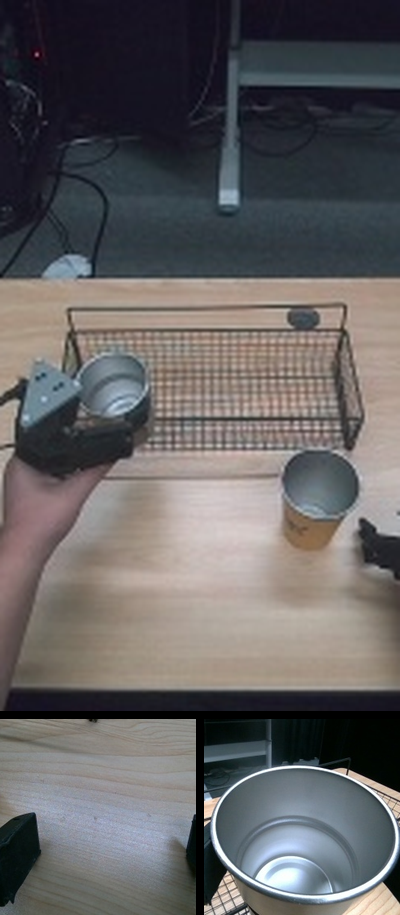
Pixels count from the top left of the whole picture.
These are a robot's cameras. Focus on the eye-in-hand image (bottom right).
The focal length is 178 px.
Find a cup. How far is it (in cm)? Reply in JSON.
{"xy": [304, 841], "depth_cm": 11.9}
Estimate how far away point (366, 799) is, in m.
0.080
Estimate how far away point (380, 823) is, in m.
0.074
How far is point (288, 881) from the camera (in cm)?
11.4
